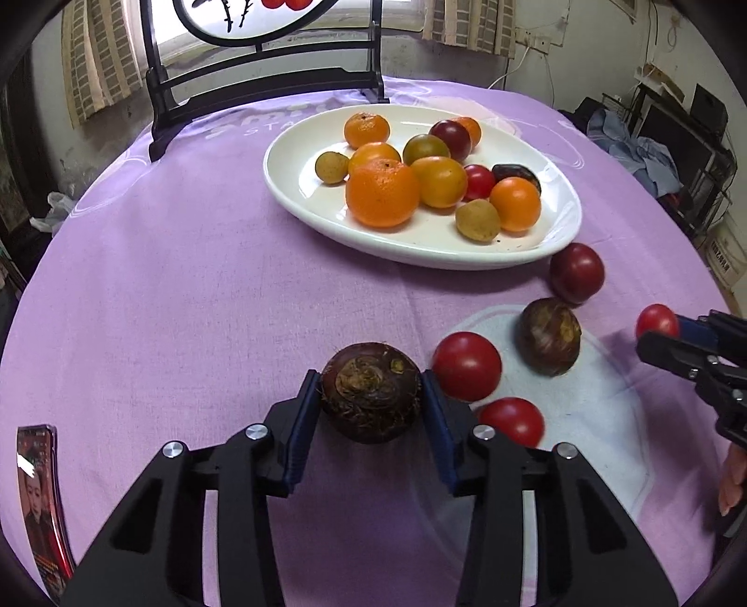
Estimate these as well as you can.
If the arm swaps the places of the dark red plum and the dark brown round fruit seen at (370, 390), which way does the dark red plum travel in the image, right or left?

left

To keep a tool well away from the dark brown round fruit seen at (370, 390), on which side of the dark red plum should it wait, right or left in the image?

right

